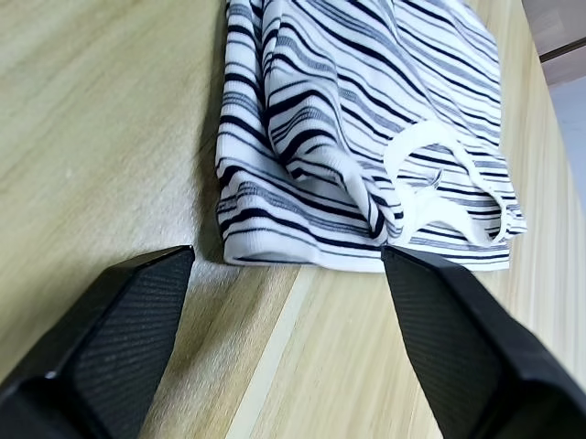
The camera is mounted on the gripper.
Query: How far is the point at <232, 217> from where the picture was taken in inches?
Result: 4.0 inches.
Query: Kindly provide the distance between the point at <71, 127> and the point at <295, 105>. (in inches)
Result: 2.9 inches.
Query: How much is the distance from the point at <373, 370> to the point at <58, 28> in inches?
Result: 7.3 inches.
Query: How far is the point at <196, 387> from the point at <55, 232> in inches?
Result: 2.5 inches.
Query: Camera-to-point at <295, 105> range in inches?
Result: 4.3 inches.
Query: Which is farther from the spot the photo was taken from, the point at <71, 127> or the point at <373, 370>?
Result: The point at <373, 370>.
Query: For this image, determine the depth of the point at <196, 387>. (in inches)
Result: 3.7 inches.
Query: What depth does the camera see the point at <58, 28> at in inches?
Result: 3.2 inches.
